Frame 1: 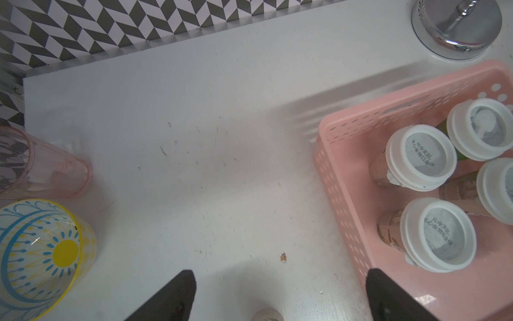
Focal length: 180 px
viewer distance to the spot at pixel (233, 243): 25.1 cm
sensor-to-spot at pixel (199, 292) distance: 23.6 cm
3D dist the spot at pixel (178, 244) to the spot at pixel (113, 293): 9.6 cm
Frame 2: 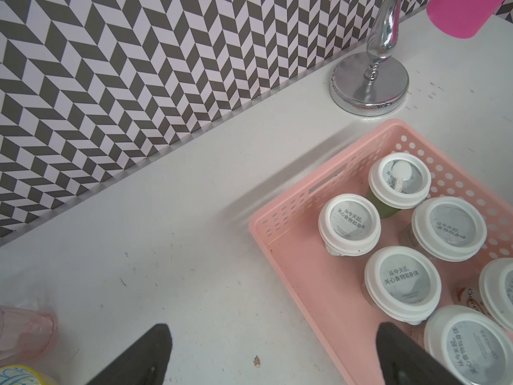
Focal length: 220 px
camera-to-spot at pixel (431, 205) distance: 25.5 cm
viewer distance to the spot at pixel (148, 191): 39.9 cm
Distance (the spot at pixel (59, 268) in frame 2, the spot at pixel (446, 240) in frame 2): 55.8 cm
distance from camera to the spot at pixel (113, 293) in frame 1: 23.3 cm
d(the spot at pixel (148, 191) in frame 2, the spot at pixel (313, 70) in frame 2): 43.6 cm
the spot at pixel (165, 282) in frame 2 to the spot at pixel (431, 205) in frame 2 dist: 37.2 cm
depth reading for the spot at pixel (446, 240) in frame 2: 24.1 cm
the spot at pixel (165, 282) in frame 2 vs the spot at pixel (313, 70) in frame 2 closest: The spot at pixel (165, 282) in frame 2
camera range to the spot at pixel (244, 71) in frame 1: 31.3 cm
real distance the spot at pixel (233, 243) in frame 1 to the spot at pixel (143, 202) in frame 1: 14.4 cm
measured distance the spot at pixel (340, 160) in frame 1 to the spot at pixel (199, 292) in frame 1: 26.6 cm
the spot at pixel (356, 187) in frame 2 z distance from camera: 35.1 cm
